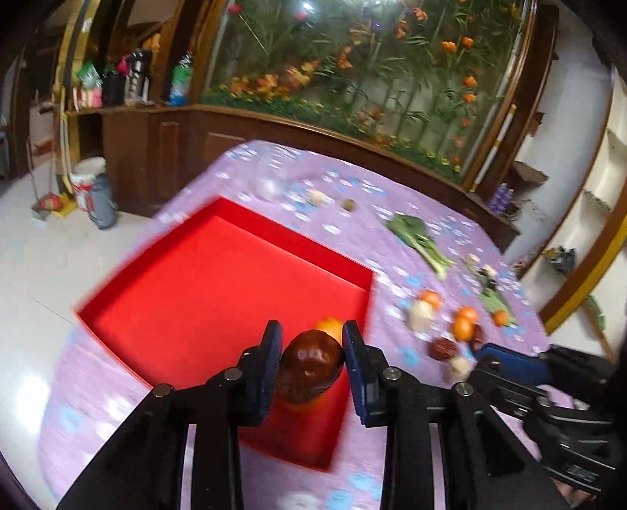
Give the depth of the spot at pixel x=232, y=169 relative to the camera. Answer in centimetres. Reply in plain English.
The distance between the lens and the spot at pixel x=232, y=169 is 45.8 centimetres.
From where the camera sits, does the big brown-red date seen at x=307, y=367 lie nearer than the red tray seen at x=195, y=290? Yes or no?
Yes
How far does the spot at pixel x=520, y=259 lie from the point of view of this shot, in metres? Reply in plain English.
The spot at pixel x=520, y=259 sits 1.211 metres from the camera.
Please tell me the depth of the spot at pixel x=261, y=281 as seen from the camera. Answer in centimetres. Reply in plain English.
Seen from the camera, the spot at pixel x=261, y=281 lies at a depth of 26.6 centimetres.
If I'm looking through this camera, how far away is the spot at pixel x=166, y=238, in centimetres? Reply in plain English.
Relative to the camera, the spot at pixel x=166, y=238 sits at a depth of 22.9 centimetres.
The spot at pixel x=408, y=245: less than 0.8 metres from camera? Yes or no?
Yes
